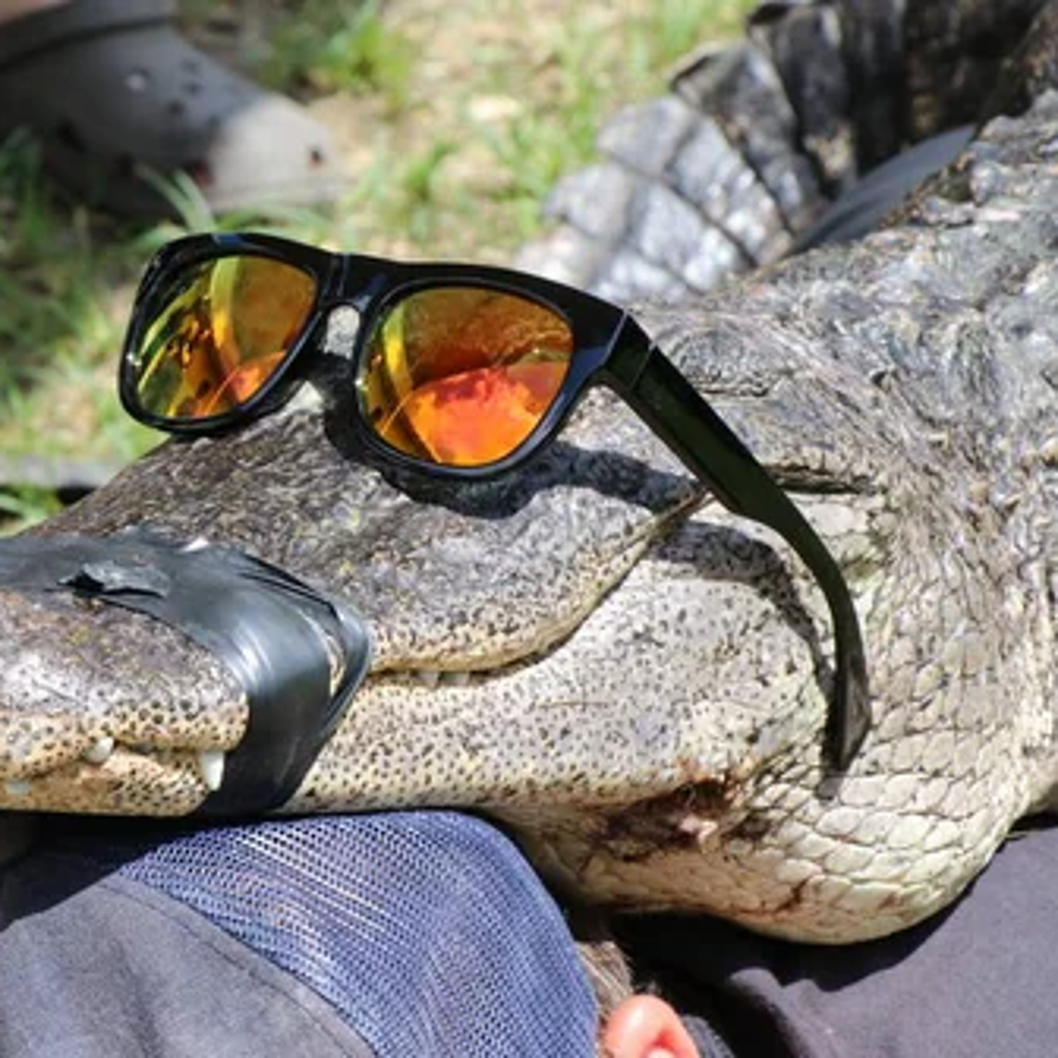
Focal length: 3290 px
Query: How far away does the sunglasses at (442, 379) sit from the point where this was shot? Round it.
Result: Approx. 86 centimetres
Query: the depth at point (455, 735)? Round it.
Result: Approx. 84 centimetres
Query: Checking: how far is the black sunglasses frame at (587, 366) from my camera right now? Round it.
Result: Approx. 83 centimetres
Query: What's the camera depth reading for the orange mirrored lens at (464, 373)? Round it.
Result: Approx. 85 centimetres
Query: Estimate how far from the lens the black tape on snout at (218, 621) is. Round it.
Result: Approx. 77 centimetres
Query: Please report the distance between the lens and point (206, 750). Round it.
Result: Approx. 77 centimetres
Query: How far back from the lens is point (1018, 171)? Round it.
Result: Approx. 109 centimetres
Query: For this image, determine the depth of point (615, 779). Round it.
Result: Approx. 85 centimetres
